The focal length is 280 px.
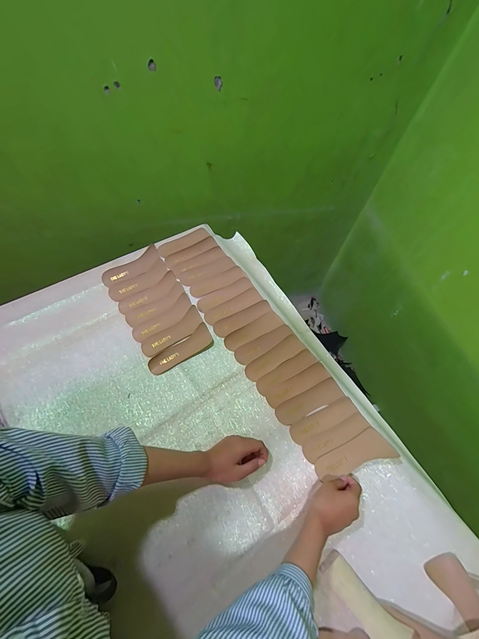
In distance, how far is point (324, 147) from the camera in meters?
0.86

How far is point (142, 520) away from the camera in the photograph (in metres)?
0.46

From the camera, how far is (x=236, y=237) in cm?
80.8

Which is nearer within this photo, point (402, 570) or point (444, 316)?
point (402, 570)

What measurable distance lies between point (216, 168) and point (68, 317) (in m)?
0.60

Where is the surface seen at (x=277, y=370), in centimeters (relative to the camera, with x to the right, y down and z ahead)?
(8.4, 11.1, 60.7)

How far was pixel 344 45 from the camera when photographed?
65.2 cm

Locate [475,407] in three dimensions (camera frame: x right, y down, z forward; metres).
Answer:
(0.743, 0.275, 0.873)

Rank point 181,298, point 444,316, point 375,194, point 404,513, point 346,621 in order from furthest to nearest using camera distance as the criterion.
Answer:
point 375,194, point 444,316, point 181,298, point 404,513, point 346,621

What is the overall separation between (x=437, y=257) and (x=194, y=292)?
0.73 meters

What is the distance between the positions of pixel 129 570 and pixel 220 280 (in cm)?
57.4

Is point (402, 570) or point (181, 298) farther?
point (181, 298)

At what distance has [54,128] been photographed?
2.176 feet

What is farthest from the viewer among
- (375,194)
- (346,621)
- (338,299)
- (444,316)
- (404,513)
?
(338,299)

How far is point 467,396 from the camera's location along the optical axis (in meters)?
0.89

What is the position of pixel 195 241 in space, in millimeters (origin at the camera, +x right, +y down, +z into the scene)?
(-119, -211, 751)

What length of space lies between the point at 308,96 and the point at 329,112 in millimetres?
81

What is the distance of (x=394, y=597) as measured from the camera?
1.424 feet

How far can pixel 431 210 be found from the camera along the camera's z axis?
82.7 centimetres

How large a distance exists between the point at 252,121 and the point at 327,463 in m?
0.85

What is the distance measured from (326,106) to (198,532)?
1.04m

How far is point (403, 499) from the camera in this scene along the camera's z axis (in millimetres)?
512

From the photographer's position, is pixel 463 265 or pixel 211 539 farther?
pixel 463 265
